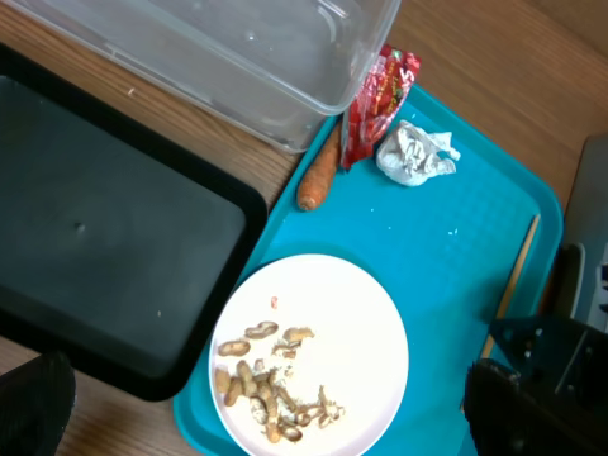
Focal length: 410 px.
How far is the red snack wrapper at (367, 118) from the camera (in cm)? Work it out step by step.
Real span: about 13.0 cm
Edge pixels: (341, 165), (405, 53)
Apparent span = sqrt((405 - 341)^2 + (165 - 53)^2) = 129 px
Distance from the camera = focal length * real span / apparent span = 410 * 13.0 / 129 = 41.3 cm
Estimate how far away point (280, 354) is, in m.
0.364
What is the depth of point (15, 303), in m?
0.321
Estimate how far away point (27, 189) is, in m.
0.334
